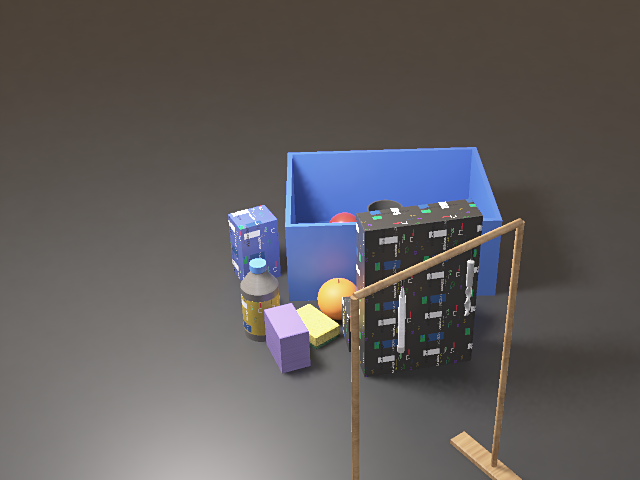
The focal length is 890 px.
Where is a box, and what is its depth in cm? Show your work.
Pixel: (254, 240)
Edge pixels: (231, 245), (278, 240)
Span in the image = √((278 − 231)² + (245 − 240)²) = 47 px
Real span ≈ 9.7 cm
Depth = focal length × real span / span in the image = 890 × 9.7 / 47 = 183.7 cm
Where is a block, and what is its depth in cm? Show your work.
Pixel: (287, 338)
Edge pixels: (280, 306), (295, 369)
Span in the image = √((295 − 280)² + (369 − 306)²) = 65 px
Real span ≈ 11.5 cm
Depth = focal length × real span / span in the image = 890 × 11.5 / 65 = 157.5 cm
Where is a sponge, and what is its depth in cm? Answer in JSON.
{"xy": [318, 326], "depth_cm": 162.1}
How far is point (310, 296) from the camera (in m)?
1.731
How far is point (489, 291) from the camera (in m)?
1.731
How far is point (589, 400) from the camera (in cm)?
148.2
